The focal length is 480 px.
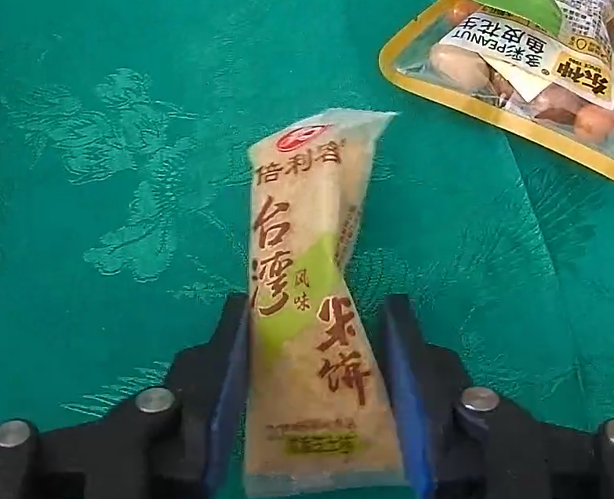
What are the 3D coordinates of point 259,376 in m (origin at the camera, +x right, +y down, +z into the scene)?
(-0.011, 0.029, 0.109)

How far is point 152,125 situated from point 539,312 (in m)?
0.14

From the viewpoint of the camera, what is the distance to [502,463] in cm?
6.6

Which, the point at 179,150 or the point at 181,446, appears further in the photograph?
the point at 179,150

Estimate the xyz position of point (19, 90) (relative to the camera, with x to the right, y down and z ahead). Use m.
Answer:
(-0.118, -0.060, 0.163)

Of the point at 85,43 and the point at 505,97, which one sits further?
the point at 85,43

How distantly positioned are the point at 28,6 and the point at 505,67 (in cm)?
21.3

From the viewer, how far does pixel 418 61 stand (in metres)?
0.14

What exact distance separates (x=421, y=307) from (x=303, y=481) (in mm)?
57

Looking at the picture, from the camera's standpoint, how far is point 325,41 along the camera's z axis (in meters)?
0.17

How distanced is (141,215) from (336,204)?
0.06 m

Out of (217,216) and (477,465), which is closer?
(477,465)

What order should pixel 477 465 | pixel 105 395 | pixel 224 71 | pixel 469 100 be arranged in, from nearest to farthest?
pixel 477 465 < pixel 105 395 < pixel 469 100 < pixel 224 71

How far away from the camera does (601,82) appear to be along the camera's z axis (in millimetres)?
133

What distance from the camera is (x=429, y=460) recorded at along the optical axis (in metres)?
0.07

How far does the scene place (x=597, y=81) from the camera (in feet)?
0.44

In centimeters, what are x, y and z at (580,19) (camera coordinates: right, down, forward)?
(10.0, -8.0, 14.0)

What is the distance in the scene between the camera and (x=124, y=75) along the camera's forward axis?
0.539ft

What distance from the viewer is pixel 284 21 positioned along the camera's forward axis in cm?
17.3

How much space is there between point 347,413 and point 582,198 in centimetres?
10.6

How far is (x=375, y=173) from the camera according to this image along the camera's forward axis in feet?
0.48

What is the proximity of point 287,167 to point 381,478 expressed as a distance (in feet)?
0.27

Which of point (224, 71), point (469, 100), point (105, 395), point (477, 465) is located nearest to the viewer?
point (477, 465)
